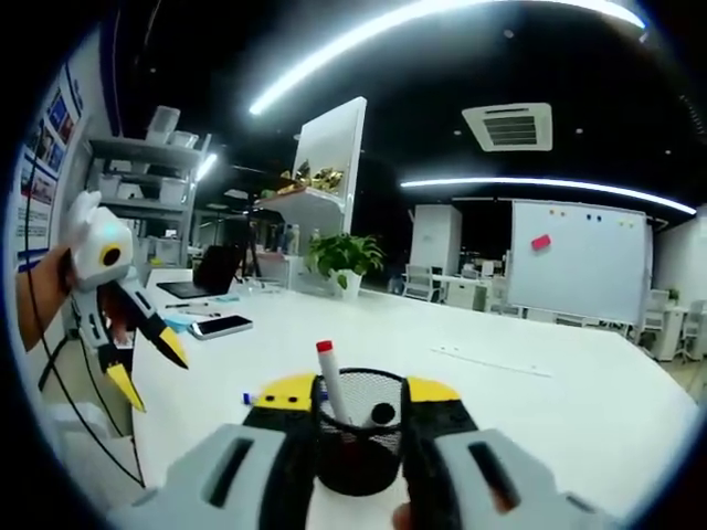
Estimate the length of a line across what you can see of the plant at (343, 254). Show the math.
Real size ~ 15.5 cm
Edge pixels: (342, 234), (345, 268)
Size in the image = sqrt((345 - 342)**2 + (268 - 234)**2) = 34 px
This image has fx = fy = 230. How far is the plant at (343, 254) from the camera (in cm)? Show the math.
Depth = focal length * real size / size in the image = 230 * 15.5 / 34 = 104.9 cm
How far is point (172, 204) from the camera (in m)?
1.581
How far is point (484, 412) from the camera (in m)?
0.251
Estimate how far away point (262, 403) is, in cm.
6.9
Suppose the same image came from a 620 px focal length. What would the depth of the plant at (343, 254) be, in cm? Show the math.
Depth = focal length * real size / size in the image = 620 * 15.5 / 34 = 282.6 cm
